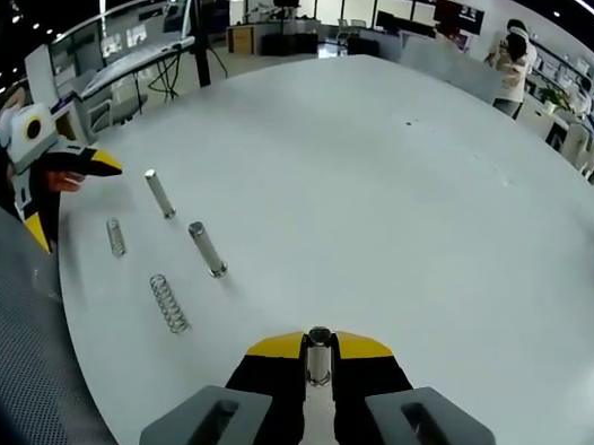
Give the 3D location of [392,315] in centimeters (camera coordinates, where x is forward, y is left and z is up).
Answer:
(16.9, -7.5, -7.4)

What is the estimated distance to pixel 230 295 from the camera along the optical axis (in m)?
0.18

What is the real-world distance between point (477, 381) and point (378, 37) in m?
4.97

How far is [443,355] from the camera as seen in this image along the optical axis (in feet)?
0.47

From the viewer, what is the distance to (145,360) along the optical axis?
14.1 centimetres

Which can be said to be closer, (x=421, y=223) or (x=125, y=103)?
(x=421, y=223)

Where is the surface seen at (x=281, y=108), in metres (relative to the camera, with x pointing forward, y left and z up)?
(0.411, 0.030, 0.212)

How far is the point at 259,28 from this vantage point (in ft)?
11.75

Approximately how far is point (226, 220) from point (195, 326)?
110 millimetres

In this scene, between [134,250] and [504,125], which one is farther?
[504,125]

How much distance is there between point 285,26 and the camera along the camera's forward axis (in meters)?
3.63

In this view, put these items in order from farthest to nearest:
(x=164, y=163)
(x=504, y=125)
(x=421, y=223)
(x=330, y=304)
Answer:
(x=504, y=125), (x=164, y=163), (x=421, y=223), (x=330, y=304)

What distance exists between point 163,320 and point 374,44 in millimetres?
4943

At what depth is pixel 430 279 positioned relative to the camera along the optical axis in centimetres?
18.8

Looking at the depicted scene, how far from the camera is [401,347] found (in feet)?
0.50

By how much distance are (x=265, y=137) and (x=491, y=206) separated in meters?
0.35

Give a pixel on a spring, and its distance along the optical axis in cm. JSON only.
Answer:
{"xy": [168, 303], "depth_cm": 17.6}

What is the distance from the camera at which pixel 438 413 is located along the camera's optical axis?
40 mm
